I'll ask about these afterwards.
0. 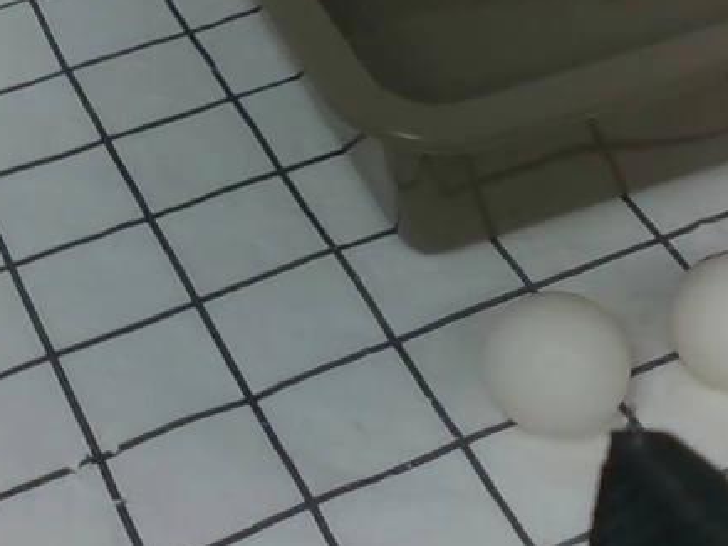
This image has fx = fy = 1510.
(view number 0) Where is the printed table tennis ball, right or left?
right
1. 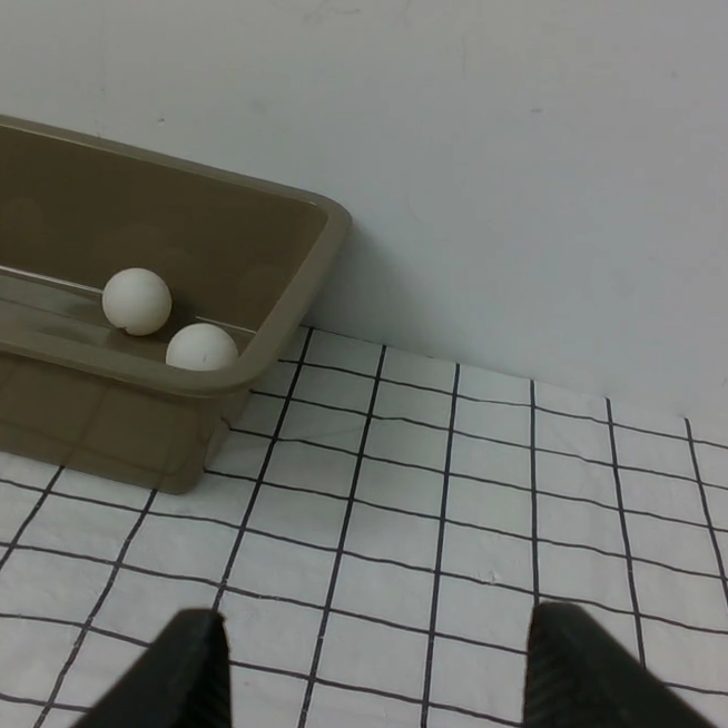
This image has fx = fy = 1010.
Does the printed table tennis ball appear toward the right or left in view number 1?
left
